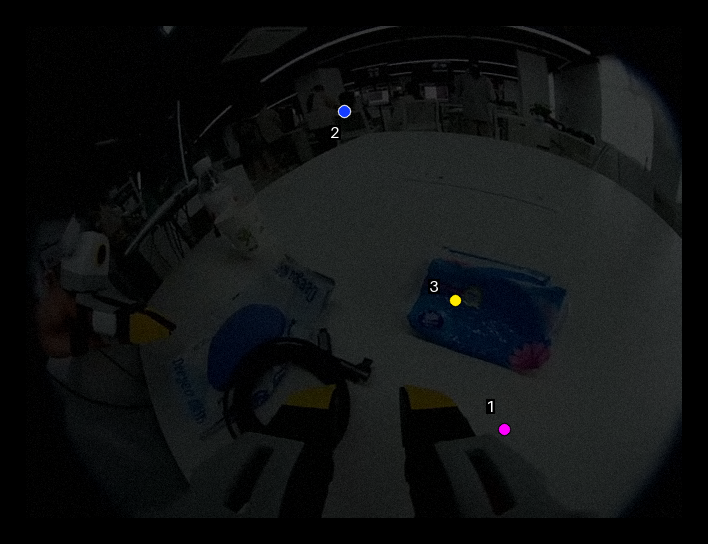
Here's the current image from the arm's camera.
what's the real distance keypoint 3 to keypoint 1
approx. 11.6 cm
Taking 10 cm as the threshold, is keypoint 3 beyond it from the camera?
yes
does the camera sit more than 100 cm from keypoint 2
yes
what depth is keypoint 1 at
approx. 10.3 cm
